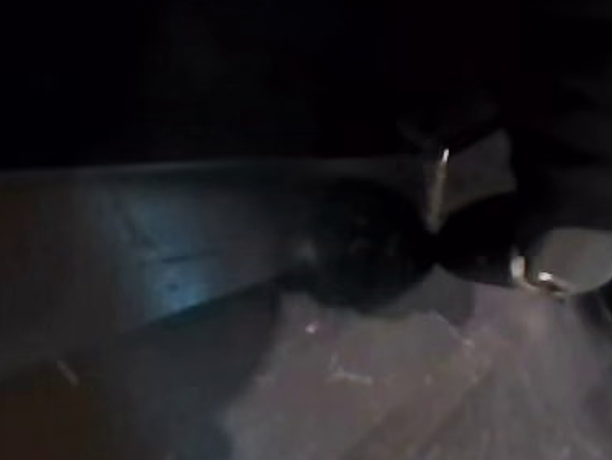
<question>If you stretched a string from point [358, 421] straight to point [371, 265], how long would it be? A rough figure will do. Don't use digits.</question>
<answer>three centimetres</answer>
<question>If you stretched a string from point [470, 191] straight to point [363, 300], how long would it be? A rough figure will do. Don't use digits.</question>
<answer>three centimetres</answer>
<question>If you stretched a string from point [247, 167] straight to point [421, 433], how long would it be? A rough figure will do. Don't use digits.</question>
<answer>five centimetres</answer>
